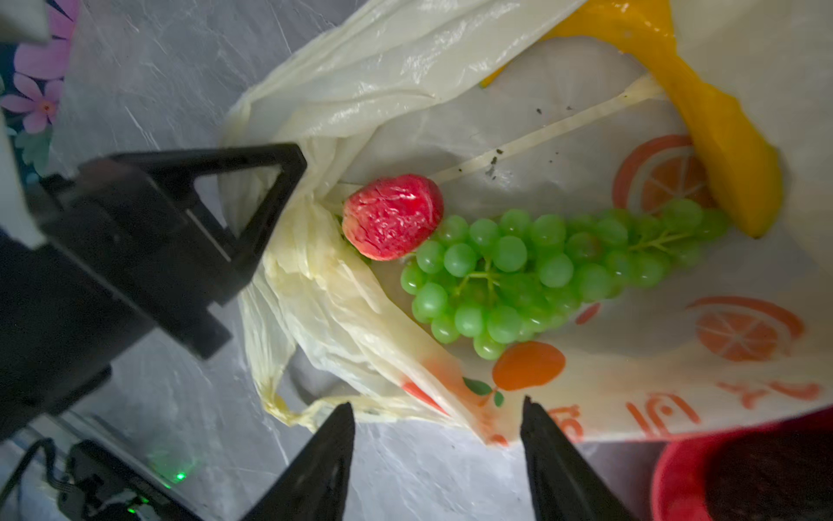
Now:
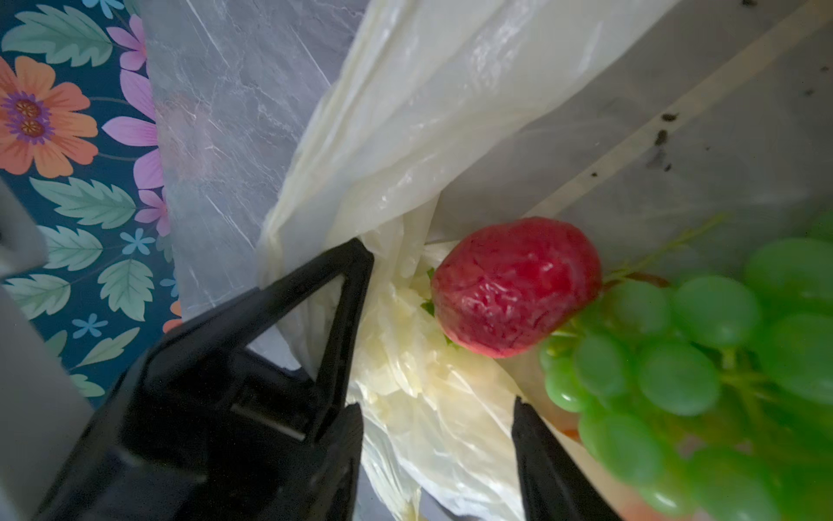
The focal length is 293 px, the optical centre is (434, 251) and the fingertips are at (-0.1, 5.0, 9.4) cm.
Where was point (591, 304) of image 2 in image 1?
[436, 227]
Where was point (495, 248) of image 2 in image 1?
[391, 185]
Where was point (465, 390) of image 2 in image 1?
[348, 279]
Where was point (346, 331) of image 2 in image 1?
[273, 209]
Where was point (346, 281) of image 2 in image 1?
[282, 173]
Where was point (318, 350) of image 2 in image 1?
[246, 216]
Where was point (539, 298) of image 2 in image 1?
[410, 217]
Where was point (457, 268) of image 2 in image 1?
[364, 192]
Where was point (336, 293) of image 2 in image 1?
[272, 179]
